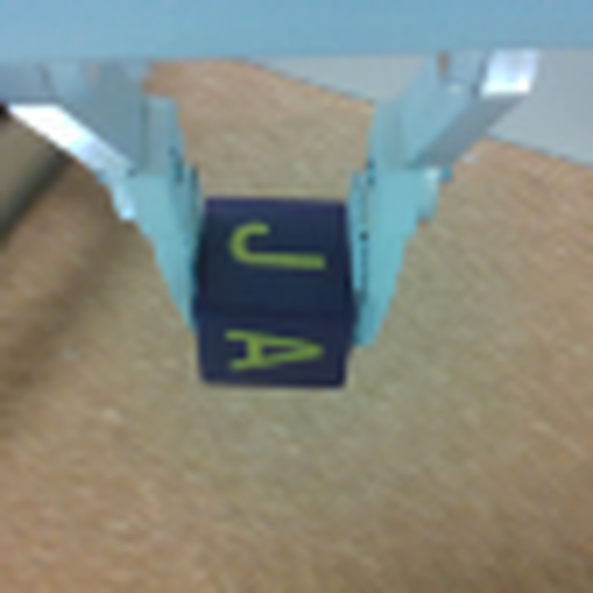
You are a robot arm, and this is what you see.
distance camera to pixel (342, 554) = 40.7 cm.
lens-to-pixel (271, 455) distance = 43.1 cm.
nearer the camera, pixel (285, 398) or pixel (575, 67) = Pixel (285, 398).
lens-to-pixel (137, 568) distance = 40.2 cm.
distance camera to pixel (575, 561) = 40.1 cm.
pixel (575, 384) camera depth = 44.9 cm.
